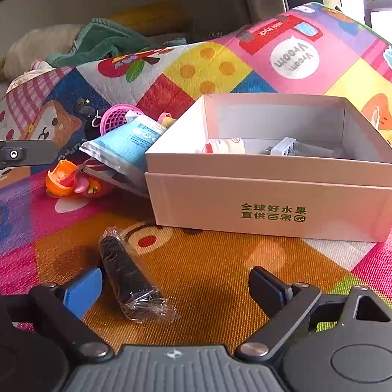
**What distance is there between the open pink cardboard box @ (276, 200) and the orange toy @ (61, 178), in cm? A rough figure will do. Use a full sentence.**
Going straight from the open pink cardboard box @ (276, 200) to the orange toy @ (61, 178) covers 24 centimetres.

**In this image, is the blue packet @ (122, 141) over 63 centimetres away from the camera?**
No.

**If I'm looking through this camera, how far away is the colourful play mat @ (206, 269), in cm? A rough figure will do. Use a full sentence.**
The colourful play mat @ (206, 269) is at a depth of 19 centimetres.

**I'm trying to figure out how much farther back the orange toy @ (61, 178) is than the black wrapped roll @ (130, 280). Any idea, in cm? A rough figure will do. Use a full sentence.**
The extra depth of the orange toy @ (61, 178) over the black wrapped roll @ (130, 280) is 14 centimetres.

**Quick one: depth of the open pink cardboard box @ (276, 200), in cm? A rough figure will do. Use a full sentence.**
From where the picture was taken, the open pink cardboard box @ (276, 200) is about 19 centimetres away.

